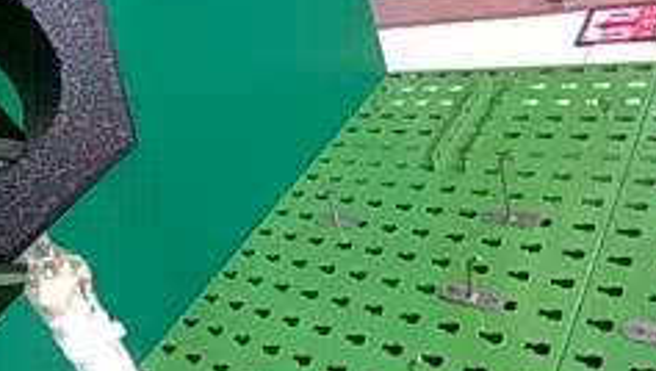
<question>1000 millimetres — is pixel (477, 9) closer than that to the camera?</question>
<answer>nope</answer>
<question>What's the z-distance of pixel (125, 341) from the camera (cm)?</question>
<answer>approx. 77.9 centimetres</answer>
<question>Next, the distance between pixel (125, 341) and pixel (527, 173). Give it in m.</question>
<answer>approx. 0.617 metres</answer>
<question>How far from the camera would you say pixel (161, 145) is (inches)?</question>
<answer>approx. 32.1 inches</answer>
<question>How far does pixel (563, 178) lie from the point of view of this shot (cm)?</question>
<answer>approx. 87.6 centimetres</answer>
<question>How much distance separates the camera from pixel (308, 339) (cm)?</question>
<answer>approx. 75.3 centimetres</answer>
